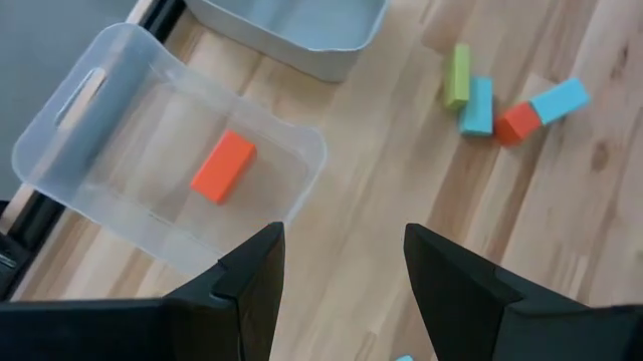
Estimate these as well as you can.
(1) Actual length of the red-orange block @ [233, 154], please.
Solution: Roughly 6.0 centimeters.
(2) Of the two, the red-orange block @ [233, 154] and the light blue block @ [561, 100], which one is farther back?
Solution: The light blue block, it's more distant.
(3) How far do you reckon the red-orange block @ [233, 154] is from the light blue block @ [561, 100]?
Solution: It's about 33.4 centimeters.
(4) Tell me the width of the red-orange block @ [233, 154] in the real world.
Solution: Something like 3.3 centimeters.
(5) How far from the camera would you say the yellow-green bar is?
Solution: The yellow-green bar sits about 32.6 centimeters away.
